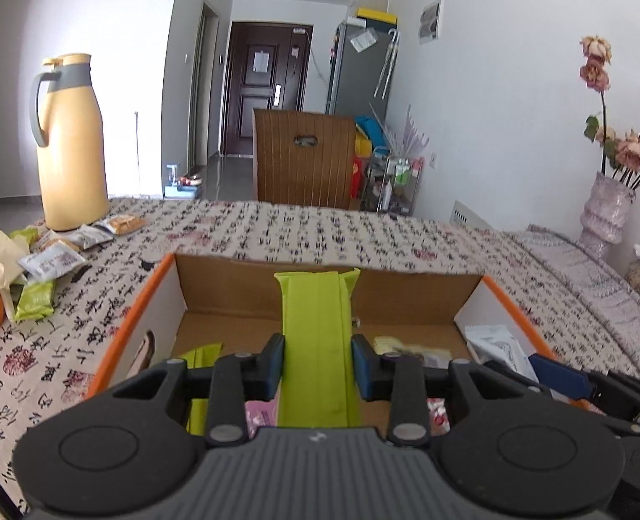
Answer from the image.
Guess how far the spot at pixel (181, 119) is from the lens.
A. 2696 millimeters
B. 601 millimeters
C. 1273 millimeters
A

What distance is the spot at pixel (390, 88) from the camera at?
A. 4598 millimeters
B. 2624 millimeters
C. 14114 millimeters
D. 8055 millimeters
B

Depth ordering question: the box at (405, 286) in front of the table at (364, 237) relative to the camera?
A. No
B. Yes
B

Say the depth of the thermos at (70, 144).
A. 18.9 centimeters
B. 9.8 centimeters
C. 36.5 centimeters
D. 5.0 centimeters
C

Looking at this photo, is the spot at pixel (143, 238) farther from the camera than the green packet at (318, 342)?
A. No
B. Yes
B

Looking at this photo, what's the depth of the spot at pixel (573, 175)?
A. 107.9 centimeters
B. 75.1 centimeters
B

